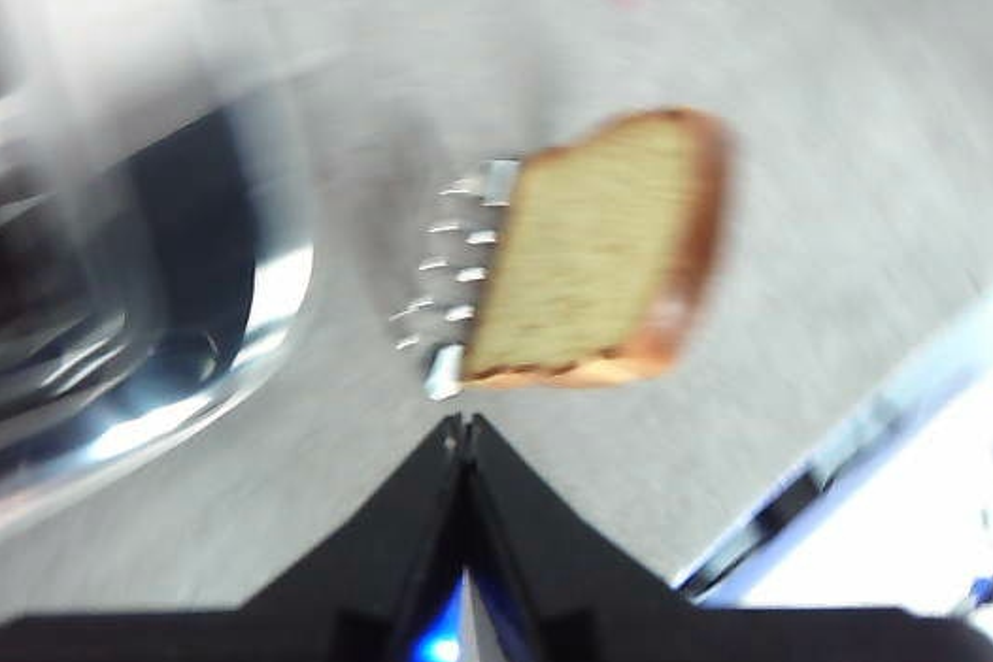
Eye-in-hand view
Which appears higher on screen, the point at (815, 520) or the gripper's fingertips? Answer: the gripper's fingertips
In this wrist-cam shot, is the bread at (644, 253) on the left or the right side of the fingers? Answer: right
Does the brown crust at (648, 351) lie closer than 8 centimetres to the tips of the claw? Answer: no
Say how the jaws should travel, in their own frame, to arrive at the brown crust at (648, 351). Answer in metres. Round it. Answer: right by 0.06, down by 0.05 and forward by 0.14
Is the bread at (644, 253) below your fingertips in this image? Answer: no
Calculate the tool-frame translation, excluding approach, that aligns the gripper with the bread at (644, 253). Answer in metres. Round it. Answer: right by 0.06 and down by 0.03
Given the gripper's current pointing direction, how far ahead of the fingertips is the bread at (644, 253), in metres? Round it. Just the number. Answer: 0.16
